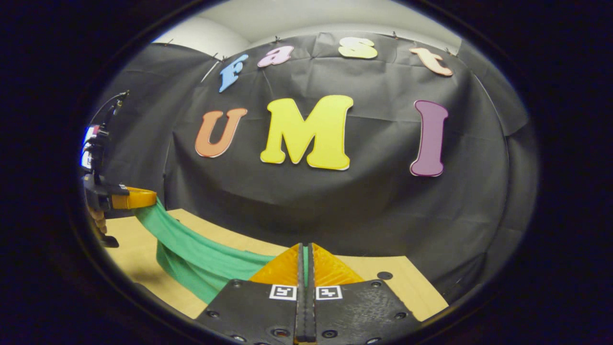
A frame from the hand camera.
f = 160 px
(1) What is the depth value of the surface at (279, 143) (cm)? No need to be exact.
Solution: 57
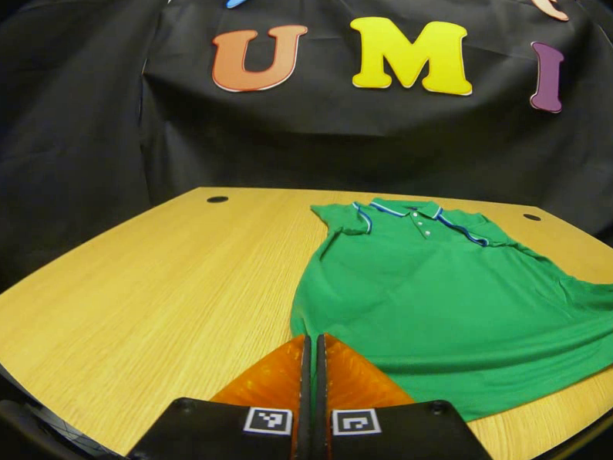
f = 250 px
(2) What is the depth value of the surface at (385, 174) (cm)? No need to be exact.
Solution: 63
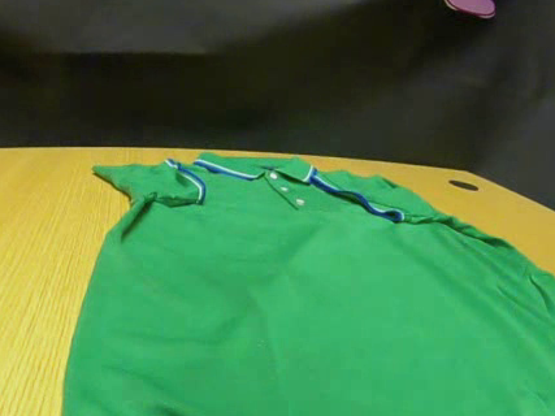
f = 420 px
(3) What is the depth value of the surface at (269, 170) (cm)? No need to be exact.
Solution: 50
